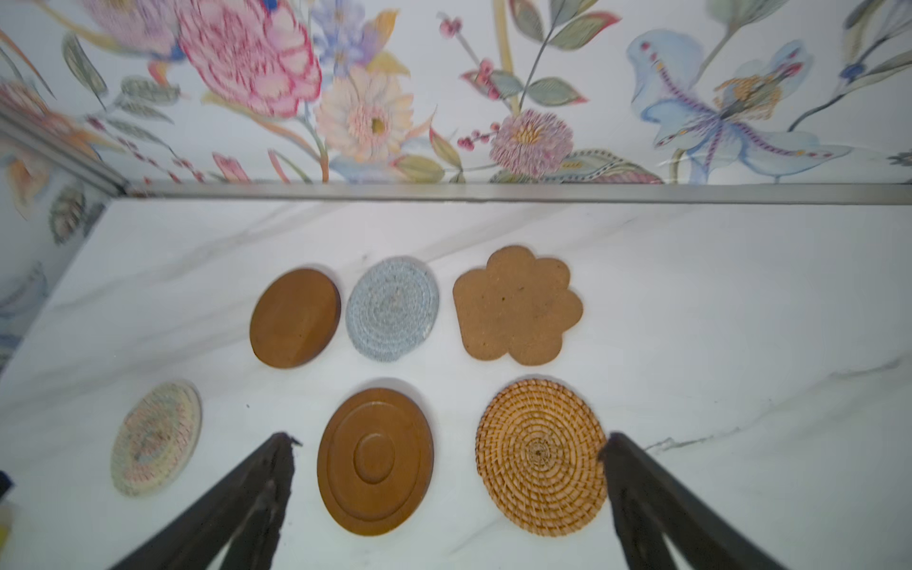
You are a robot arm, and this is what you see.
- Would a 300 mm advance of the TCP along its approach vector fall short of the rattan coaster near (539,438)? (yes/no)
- no
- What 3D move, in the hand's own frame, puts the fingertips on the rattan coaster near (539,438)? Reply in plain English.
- Go 78 mm right, 148 mm down and 121 mm forward.
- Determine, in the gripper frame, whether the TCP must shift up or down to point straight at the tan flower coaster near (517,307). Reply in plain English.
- Shift down.
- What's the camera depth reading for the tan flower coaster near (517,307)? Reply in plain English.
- About 315 mm from the camera.
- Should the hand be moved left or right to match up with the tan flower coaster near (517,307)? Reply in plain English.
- Going by the photo, right.
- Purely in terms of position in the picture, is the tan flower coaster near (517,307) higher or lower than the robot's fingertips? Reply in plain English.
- The tan flower coaster near (517,307) is higher in the picture.
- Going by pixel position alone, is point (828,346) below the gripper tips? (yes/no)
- No.
